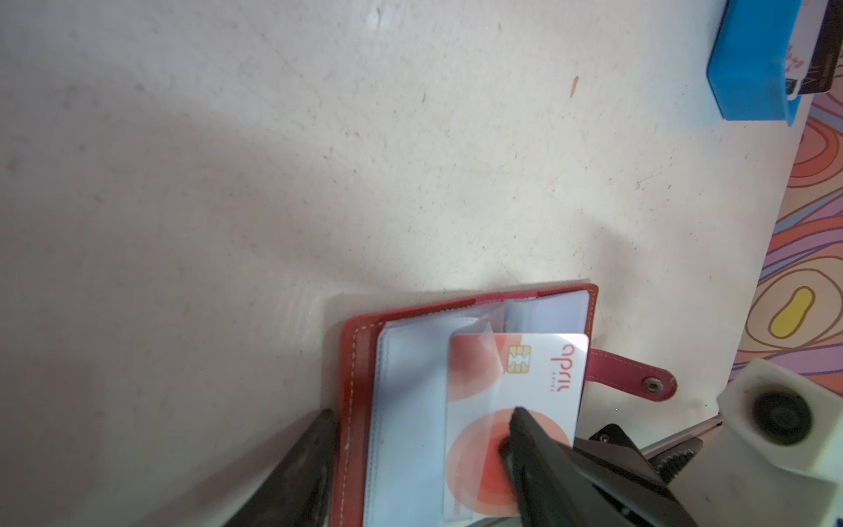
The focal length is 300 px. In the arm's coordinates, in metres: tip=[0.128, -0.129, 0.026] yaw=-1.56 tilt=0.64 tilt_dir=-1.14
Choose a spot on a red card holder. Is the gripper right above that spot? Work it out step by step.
Red card holder: at (630, 376)
Going straight down, the gripper lands at: (403, 409)
Gap right in the image ≈ 0.132 m
Gap up in the image ≈ -0.024 m (measured parallel to the ground, though from here the point appears above the landing spot)
Image right, in the arm's axes = (cos(yaw), sin(yaw)) = (cos(-1.56), sin(-1.56)) = (0.011, -1.000)
Image up, in the arm's axes = (-sin(yaw), cos(yaw)) = (1.000, 0.011)
Move = gap right * image right + gap up * image up = 0.132 * (0.011, -1.000) + (-0.024) * (1.000, 0.011) = (-0.023, -0.132) m
New position = tip + move = (0.128, -0.129) + (-0.023, -0.132) = (0.105, -0.261) m
Distance to move = sqrt((-0.023)^2 + (-0.132)^2) = 0.134 m
Lined up (within 0.02 m)? 0.134 >= 0.02, so no
